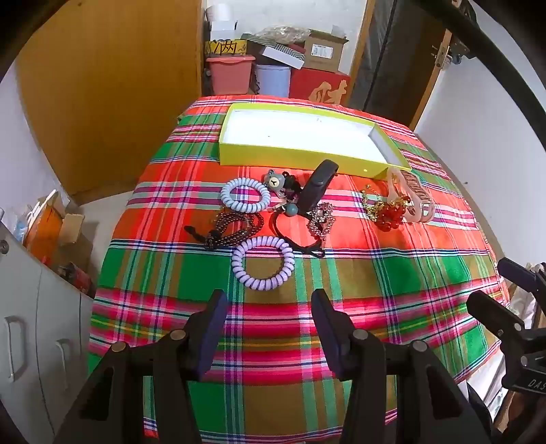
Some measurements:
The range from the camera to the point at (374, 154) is thirty-one centimetres.
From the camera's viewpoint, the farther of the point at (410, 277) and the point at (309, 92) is the point at (309, 92).
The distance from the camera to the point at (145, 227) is nineteen centimetres.
